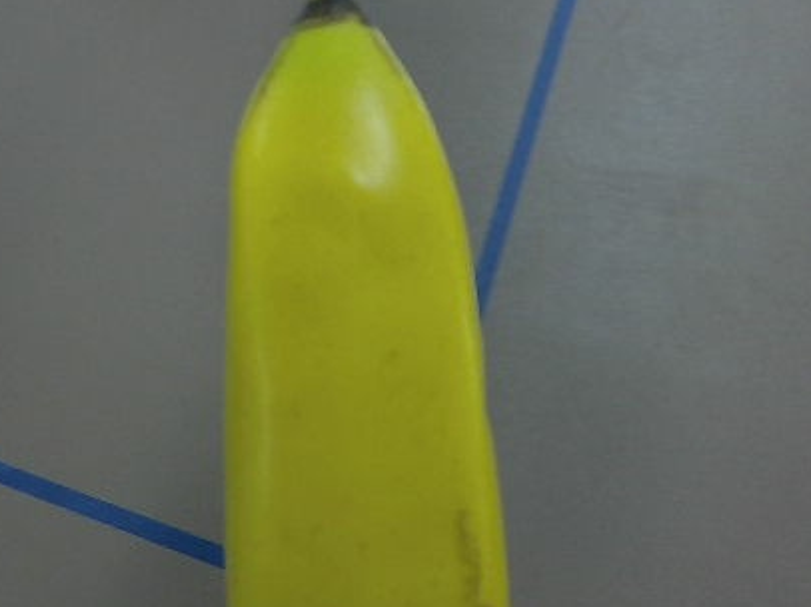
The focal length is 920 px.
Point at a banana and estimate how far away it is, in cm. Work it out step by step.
Pixel: (366, 558)
Opposite edges: (227, 364), (479, 355)
Size in the image = √((479 - 227)² + (364 - 355)²) = 252 px
Physical size ≈ 3.6 cm
Distance = focal length · physical size / size in the image = 920 · 3.6 / 252 = 13.1 cm
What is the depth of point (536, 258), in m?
0.476
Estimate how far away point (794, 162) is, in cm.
47.8
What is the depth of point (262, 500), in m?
0.125
